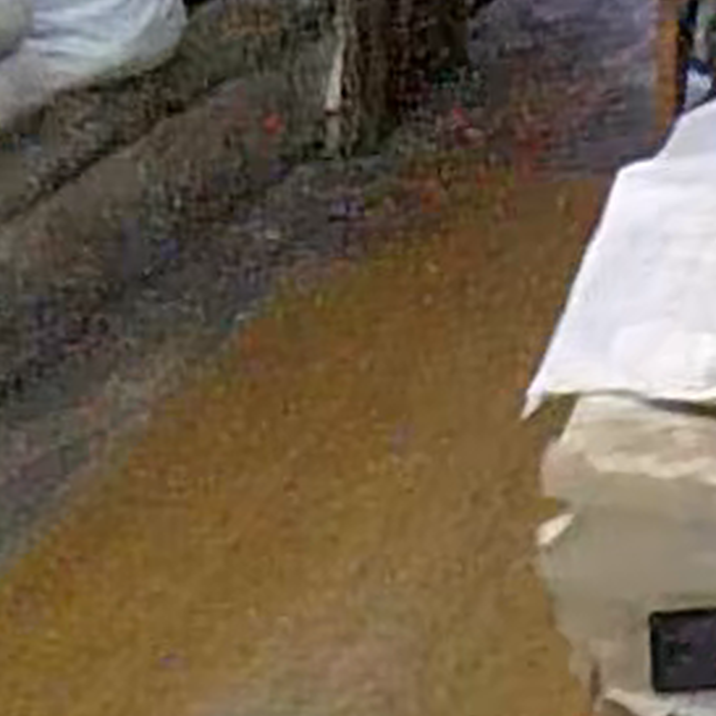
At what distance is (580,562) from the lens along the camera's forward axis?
4.595ft

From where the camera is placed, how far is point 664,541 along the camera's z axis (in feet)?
4.539

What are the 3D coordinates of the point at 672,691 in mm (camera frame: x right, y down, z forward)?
(284, 301, 1382)

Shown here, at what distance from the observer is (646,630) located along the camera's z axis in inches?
54.91

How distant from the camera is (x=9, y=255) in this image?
291.4cm

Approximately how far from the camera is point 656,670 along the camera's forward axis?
1385mm

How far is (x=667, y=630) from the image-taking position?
138.9cm

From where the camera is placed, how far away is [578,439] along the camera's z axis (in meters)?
1.427

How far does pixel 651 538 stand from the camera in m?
1.387

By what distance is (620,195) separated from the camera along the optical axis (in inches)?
73.35
